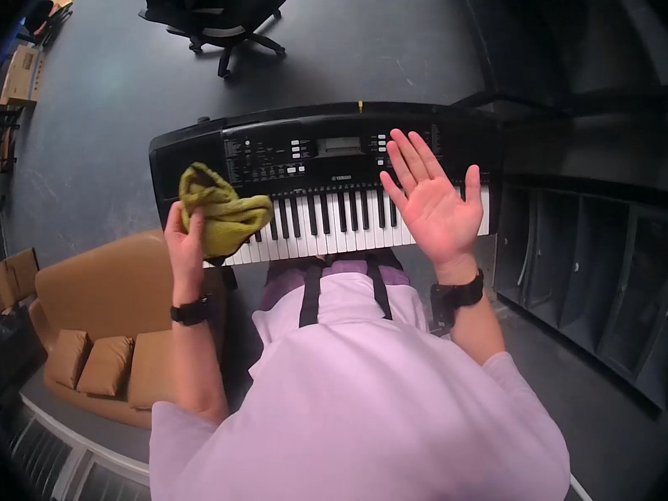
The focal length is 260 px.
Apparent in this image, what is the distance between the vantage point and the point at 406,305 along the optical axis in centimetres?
49.0

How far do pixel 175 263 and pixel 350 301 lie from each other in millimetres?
311

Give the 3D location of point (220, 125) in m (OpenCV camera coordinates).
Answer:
(-0.260, -0.281, 0.490)

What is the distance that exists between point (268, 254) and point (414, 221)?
14.85 inches

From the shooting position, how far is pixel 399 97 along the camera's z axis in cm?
135.1

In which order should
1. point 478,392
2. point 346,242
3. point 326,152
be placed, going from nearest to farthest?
point 478,392 < point 326,152 < point 346,242

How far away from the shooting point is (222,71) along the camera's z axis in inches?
45.40

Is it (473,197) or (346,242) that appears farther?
(346,242)

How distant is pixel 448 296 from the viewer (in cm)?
31.7

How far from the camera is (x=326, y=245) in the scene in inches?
23.87

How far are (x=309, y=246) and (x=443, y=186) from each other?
360mm

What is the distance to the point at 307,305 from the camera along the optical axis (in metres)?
0.464

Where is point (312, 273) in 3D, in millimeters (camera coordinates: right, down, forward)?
(-50, 52, 588)

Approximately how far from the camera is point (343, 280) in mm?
529

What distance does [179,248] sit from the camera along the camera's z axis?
0.347 m

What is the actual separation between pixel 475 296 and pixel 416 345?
0.382 feet

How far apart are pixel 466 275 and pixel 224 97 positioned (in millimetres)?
1540

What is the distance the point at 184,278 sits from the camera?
354 mm

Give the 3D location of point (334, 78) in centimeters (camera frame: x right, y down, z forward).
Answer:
(-0.3, -100.4, 125.6)

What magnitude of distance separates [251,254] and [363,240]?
272 millimetres

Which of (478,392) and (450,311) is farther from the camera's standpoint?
(450,311)

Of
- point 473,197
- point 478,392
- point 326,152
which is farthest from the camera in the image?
point 326,152

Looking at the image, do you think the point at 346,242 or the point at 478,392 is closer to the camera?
the point at 478,392
